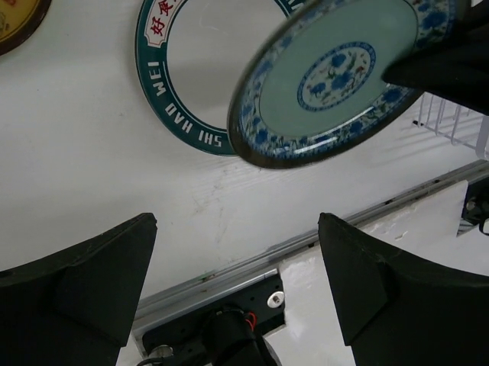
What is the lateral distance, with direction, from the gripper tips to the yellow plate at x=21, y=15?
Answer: left 15.0 cm
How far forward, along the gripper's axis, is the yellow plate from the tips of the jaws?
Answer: 14.2 cm
